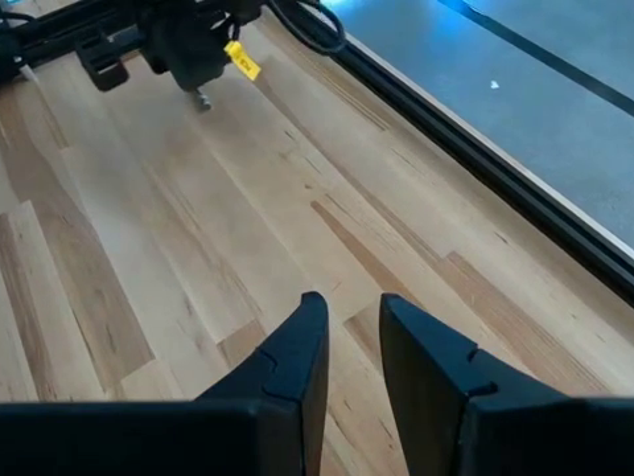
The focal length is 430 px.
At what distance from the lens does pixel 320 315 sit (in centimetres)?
8.9

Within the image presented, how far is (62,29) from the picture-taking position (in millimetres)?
566

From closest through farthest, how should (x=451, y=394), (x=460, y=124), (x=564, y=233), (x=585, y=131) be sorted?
1. (x=451, y=394)
2. (x=564, y=233)
3. (x=460, y=124)
4. (x=585, y=131)

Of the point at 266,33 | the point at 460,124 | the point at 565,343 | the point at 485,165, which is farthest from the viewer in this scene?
the point at 266,33

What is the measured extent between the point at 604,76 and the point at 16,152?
200.2 cm

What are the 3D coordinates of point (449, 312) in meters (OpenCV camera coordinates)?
(0.103, 0.058, 0.332)

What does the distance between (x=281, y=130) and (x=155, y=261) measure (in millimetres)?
186

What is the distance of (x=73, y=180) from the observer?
1.438 feet

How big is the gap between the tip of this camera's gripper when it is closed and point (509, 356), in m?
0.249

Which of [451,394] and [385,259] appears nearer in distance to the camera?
[451,394]

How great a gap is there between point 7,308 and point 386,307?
39.3 cm

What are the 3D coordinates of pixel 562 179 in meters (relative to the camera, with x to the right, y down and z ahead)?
(0.836, -0.201, 1.443)

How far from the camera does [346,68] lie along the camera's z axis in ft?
1.602

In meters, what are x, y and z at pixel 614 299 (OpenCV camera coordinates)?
(0.229, 0.047, 0.325)

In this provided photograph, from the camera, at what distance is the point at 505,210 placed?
1.232 ft

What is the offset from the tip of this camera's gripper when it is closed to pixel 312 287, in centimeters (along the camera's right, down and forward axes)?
(-1.5, 2.2, 24.4)

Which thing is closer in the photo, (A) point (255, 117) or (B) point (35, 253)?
(B) point (35, 253)

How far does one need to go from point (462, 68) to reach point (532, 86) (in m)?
0.289

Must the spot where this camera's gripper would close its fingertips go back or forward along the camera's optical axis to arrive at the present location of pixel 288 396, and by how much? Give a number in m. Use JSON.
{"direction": "back", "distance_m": 0.051}

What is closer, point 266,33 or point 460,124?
point 460,124

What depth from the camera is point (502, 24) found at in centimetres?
192.1

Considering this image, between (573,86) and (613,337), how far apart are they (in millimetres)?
1719

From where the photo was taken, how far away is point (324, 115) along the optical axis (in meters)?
0.457

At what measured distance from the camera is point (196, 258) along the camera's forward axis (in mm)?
377

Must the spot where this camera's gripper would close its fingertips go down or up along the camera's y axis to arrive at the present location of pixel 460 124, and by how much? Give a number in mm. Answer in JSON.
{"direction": "up", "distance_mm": 131}

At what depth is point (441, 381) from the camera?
66mm

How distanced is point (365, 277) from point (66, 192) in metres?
0.314
